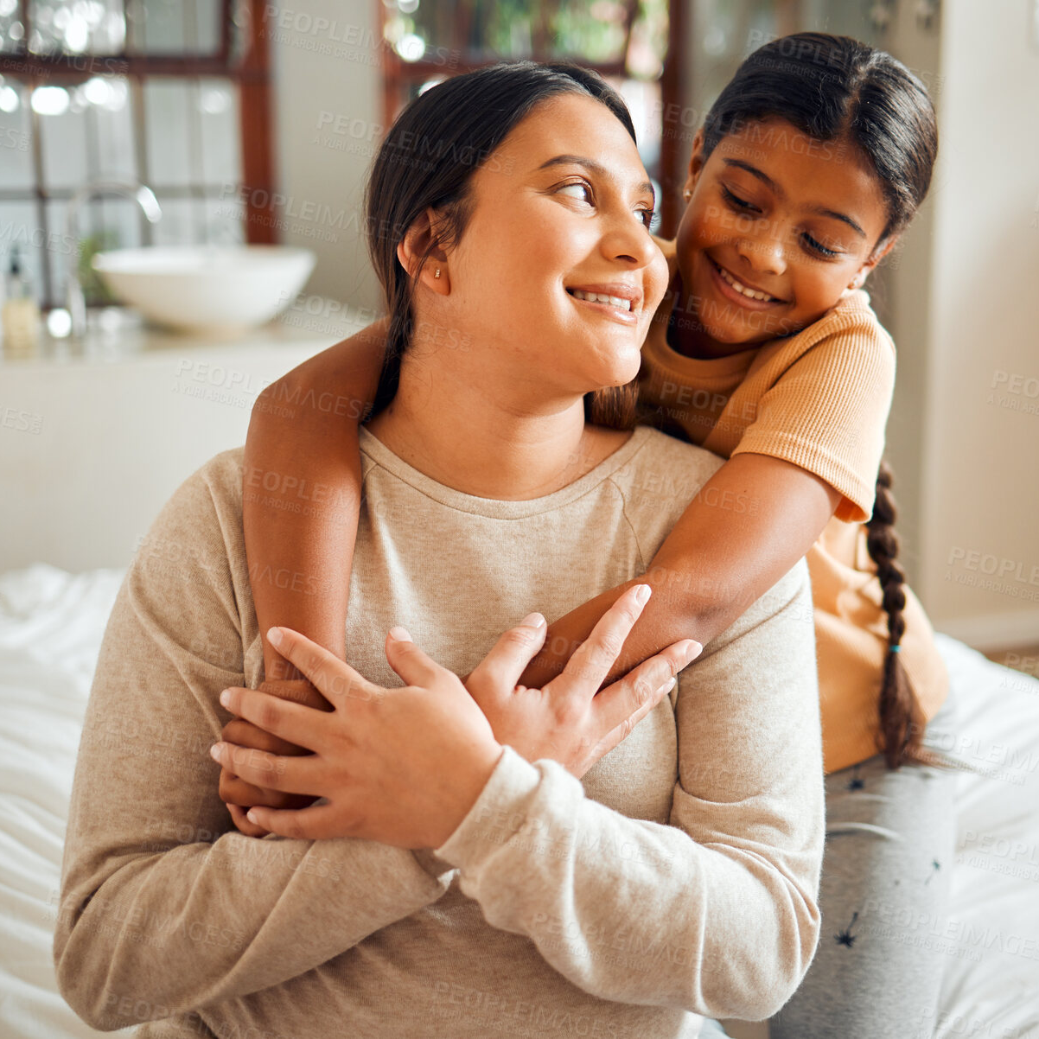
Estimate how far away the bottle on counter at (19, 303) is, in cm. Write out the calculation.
Edge pixels: (18, 246), (18, 349)
Real size ≈ 25.2 cm
Apparent size = 349 - 246 = 103 px
Focal length ≈ 1210 px
Distance from the camera = focal length · real size / apparent size = 1210 · 25.2 / 103 = 296.0 cm
